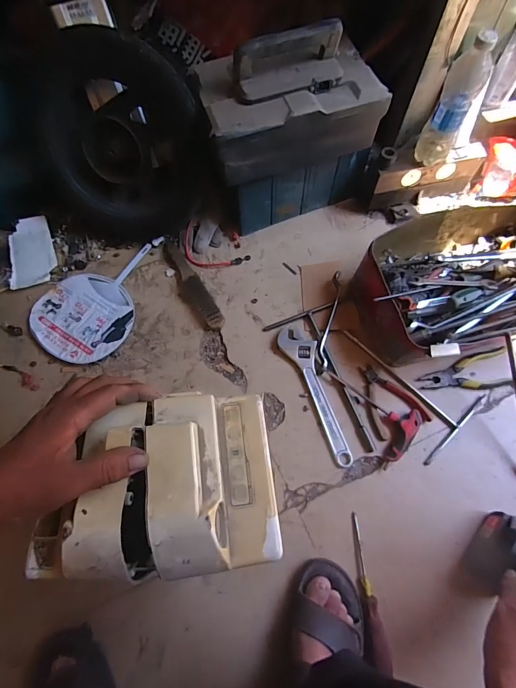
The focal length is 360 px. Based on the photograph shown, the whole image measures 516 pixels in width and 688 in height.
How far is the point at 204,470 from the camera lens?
332 mm

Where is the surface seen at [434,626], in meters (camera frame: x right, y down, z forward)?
(0.280, 0.450, 0.573)

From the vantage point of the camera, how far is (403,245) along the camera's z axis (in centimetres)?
77.4

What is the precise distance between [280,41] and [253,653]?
3.166ft

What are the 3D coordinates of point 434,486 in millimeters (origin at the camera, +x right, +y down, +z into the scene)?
(316, 256, 646)

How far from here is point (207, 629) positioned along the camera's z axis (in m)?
0.57

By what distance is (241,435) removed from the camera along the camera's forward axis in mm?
364

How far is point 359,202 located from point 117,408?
2.537 ft

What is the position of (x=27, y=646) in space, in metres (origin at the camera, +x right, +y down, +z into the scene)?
(-0.376, 0.495, 0.590)

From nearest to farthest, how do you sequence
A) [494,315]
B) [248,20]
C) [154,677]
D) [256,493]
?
[256,493], [154,677], [494,315], [248,20]

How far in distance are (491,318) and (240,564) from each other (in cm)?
60.2

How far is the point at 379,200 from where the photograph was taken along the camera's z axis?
2.763 feet

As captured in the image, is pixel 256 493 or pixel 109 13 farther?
pixel 109 13

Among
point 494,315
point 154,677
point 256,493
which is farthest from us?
point 494,315

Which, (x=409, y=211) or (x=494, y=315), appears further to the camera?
(x=409, y=211)

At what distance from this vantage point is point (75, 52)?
694 millimetres

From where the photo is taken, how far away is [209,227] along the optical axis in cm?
85.3

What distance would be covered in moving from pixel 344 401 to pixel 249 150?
49.4 cm

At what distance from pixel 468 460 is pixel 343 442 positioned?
0.23 metres

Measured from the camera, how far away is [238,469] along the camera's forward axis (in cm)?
35.3

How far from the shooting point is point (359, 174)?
2.722 ft

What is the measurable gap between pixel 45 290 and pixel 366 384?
0.73 meters

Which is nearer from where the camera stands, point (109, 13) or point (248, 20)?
point (109, 13)
